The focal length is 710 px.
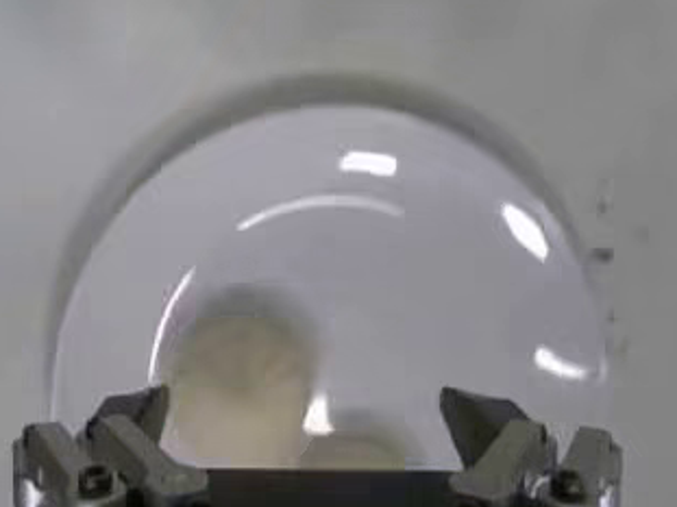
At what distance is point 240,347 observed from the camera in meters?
0.408

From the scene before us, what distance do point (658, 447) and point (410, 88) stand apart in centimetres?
27.2

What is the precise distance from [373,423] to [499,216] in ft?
0.466

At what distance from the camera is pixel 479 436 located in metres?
0.195

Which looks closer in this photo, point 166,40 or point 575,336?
point 166,40

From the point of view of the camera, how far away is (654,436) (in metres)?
0.466

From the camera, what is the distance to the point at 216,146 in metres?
0.382

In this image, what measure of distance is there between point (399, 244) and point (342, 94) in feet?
0.311

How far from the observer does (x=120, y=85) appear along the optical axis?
1.307 ft

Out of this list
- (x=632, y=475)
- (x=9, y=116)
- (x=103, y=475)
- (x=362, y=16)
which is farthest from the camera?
(x=632, y=475)

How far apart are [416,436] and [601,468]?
27.3 cm

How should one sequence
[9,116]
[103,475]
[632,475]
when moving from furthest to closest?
[632,475] > [9,116] > [103,475]

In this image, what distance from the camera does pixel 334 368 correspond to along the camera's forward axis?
0.422 metres

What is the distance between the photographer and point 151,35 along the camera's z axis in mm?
401

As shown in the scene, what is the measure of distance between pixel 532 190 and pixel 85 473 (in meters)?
0.357

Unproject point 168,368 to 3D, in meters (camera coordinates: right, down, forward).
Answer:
(-0.097, 0.065, 0.398)

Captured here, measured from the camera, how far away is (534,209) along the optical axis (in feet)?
1.386

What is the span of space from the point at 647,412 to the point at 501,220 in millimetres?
158

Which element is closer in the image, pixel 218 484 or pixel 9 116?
pixel 218 484

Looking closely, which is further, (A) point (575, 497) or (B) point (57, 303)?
(B) point (57, 303)

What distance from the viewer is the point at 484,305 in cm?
43.5

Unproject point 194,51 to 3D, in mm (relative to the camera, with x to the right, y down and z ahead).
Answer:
(-84, -118, 406)

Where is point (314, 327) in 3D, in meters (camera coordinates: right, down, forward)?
(-0.015, 0.043, 0.418)
